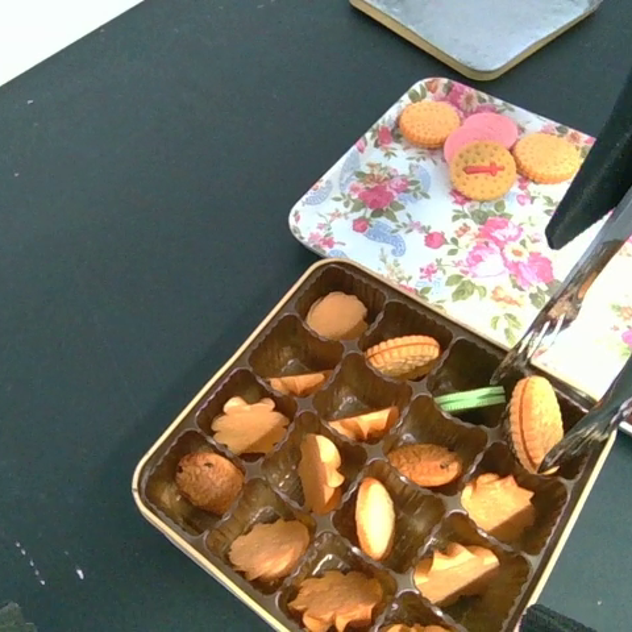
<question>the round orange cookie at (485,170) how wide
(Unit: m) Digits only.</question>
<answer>0.047</answer>
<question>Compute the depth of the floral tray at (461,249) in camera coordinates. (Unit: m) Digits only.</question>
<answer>0.400</answer>
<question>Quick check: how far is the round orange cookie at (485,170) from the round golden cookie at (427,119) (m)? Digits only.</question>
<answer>0.070</answer>
